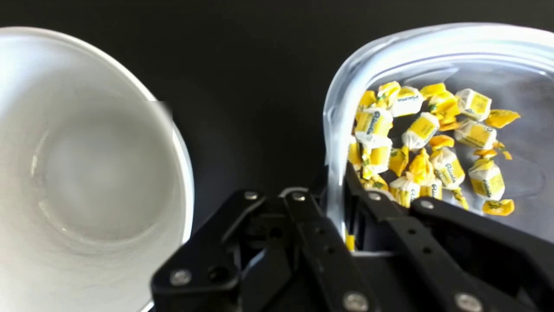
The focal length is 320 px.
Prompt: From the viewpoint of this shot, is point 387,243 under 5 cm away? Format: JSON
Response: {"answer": false}

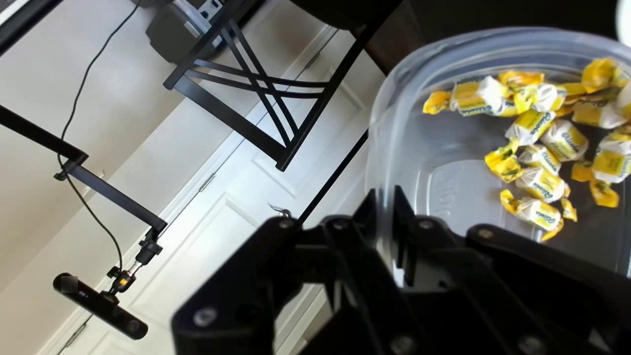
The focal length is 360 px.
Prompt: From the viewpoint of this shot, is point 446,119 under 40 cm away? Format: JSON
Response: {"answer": true}

